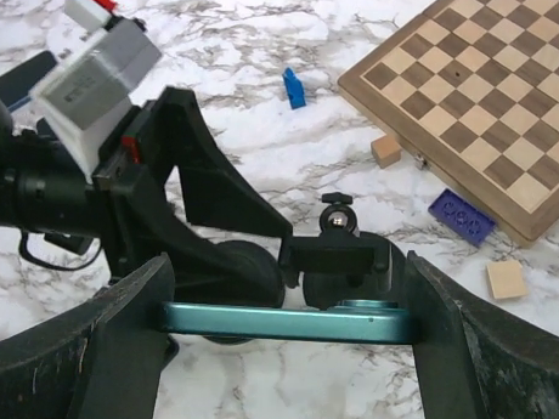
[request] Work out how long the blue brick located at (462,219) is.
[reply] 6.5 centimeters
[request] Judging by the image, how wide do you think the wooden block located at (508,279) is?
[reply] 3.3 centimeters
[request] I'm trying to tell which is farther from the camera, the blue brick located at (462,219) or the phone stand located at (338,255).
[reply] the blue brick
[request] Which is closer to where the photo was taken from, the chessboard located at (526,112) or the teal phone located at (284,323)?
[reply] the teal phone
